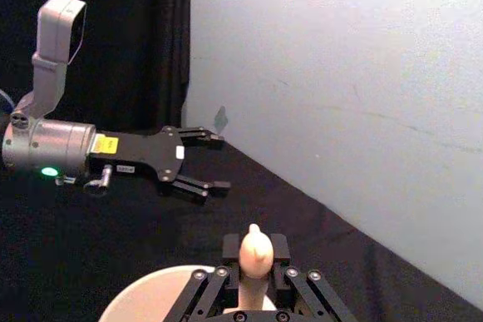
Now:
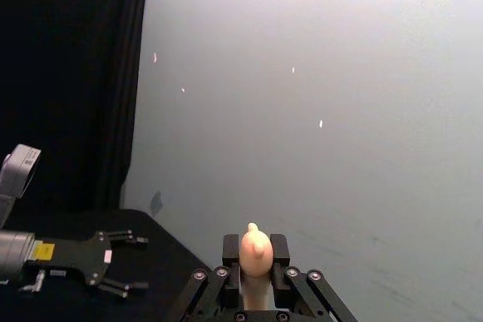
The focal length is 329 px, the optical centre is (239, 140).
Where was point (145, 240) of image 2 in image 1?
[219, 138]
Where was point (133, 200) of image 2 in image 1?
[196, 116]
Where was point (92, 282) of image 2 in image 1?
[165, 178]
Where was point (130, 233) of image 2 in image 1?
[202, 130]
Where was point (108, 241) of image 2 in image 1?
[178, 137]
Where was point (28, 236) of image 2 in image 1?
[87, 128]
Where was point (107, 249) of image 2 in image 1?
[178, 145]
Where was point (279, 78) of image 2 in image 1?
out of view
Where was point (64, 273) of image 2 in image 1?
[133, 169]
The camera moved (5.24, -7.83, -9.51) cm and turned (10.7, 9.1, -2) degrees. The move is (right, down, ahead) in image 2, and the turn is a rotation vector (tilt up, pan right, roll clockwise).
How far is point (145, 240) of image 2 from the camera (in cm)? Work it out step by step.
Same point in image 1: (219, 138)
Lens distortion: small
Without the rotation = (219, 138) rotated by (-10.7, -9.1, 2) degrees = (164, 199)
Parallax in y = 199 - 240 = -41 px
Pixels from centre = 199 - 140 = 59 px
Depth = (focal length * move down - pixels from centre * move ahead) / parallax = (329 * (-7.83) - 59 * (-9.51)) / (-41) = (-2576.07 - (-561.09)) / (-41) = -2014.98 / (-41) = 49.1 cm
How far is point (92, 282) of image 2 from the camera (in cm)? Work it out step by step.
Same point in image 1: (165, 178)
Lens distortion: small
Without the rotation = (165, 178) rotated by (-10.7, -9.1, 2) degrees = (100, 242)
Parallax in y = 242 - 282 = -40 px
Pixels from centre = 242 - 140 = 102 px
Depth = (focal length * move down - pixels from centre * move ahead) / parallax = (329 * (-7.83) - 102 * (-9.51)) / (-40) = (-2576.07 - (-970.02)) / (-40) = -1606.05 / (-40) = 40.2 cm
